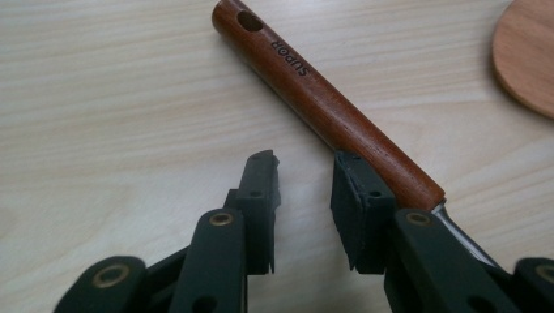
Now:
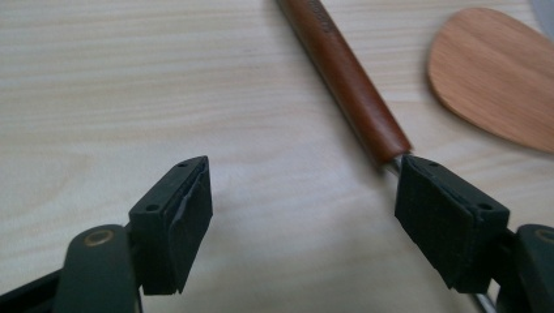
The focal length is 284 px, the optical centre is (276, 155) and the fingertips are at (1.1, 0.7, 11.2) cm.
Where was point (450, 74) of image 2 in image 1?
[520, 67]
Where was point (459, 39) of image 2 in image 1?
[523, 28]
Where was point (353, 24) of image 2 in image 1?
[399, 23]
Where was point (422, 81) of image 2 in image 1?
[488, 77]
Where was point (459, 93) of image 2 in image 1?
[534, 86]
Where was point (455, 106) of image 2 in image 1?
[534, 101]
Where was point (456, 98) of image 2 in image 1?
[533, 92]
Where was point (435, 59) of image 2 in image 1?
[500, 51]
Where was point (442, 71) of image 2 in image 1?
[510, 63]
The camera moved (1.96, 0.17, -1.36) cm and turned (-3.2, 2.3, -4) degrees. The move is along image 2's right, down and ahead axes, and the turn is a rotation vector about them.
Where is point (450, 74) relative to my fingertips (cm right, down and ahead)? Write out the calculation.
Same point in image 1: (520, 67)
Lens distortion: small
Corrected for the turn = (520, 67) rotated by (3.2, -2.3, 4) degrees = (511, 69)
Disparity in x = 511 - 450 = 61 px
Pixels from centre = 511 - 276 = 235 px
Depth = (focal length * move right - pixels from centre * move ahead) / disparity = (284 * 1.96 - 235 * (-1.36)) / 61 = (556.64 - (-319.6)) / 61 = 876.24 / 61 = 14.4 cm
Right of the camera = (x - centre x) * depth / focal length = (450 - 276) * 14.4 / 284 = 8.8 cm
Down from the camera = (y - centre y) * depth / focal length = (74 - 155) * 14.4 / 284 = -4.1 cm
Offset = (right, down, depth) - fingertips = (8.8, -4.1, 14.4) - (1.1, 0.7, 11.2) = (7.7, -4.8, 3.2) cm
Between the fingers? no
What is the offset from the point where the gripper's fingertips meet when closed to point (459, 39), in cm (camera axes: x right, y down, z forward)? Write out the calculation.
Same point in image 1: (523, 28)
Lens distortion: small
Corrected for the turn = (523, 28) rotated by (3.2, -2.3, 4) degrees = (518, 30)
Disparity in x = 518 - 459 = 59 px
Pixels from centre = 518 - 276 = 242 px
Depth = (focal length * move right - pixels from centre * move ahead) / disparity = (284 * 1.96 - 242 * (-1.36)) / 59 = (556.64 - (-329.12)) / 59 = 885.76 / 59 = 15.0 cm
Right of the camera ≈ 9.8 cm
Down from the camera ≈ -6.2 cm
Offset = (right, down, depth) - fingertips = (9.8, -6.2, 15.0) - (1.1, 0.7, 11.2) = (8.7, -6.9, 3.8) cm
Between the fingers? no
